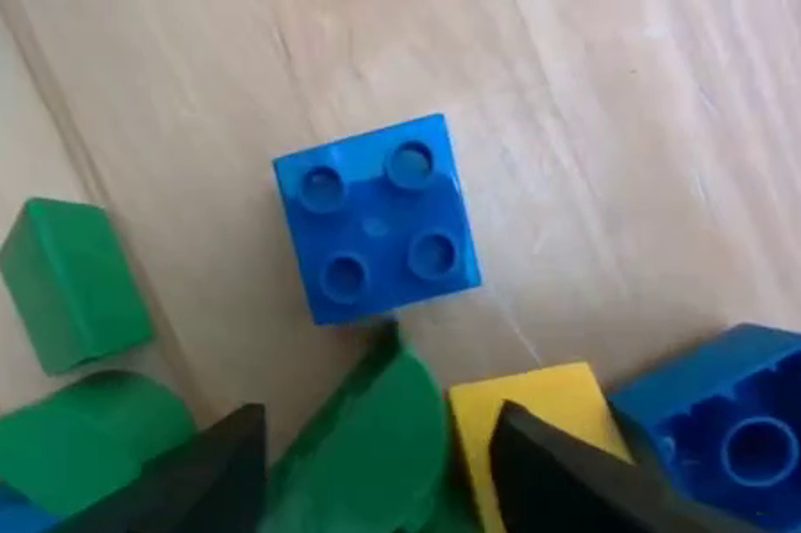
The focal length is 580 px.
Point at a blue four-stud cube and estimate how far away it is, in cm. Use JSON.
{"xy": [378, 219], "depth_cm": 9.4}
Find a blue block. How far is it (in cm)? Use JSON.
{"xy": [748, 430], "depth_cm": 10.2}
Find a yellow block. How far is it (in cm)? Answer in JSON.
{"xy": [548, 394], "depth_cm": 10.8}
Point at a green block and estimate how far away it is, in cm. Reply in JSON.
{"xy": [354, 474], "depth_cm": 9.3}
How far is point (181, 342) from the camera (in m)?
0.132
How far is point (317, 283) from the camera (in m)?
0.095
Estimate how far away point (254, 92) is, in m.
0.123
